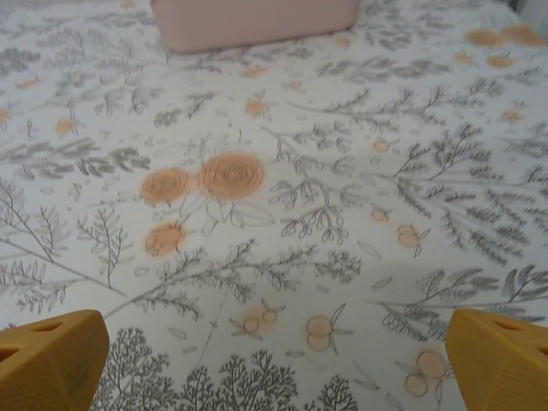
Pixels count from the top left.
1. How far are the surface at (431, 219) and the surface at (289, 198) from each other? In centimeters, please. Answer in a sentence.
I get 7.8 cm.
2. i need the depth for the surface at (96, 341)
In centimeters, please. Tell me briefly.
Depth: 9.0 cm.
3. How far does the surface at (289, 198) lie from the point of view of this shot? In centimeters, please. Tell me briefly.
19.4 cm, roughly.
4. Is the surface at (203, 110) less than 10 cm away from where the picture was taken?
no
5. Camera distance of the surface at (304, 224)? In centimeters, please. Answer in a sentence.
It's roughly 18.3 cm from the lens.
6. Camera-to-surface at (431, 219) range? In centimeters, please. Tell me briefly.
Maybe 18.1 cm.
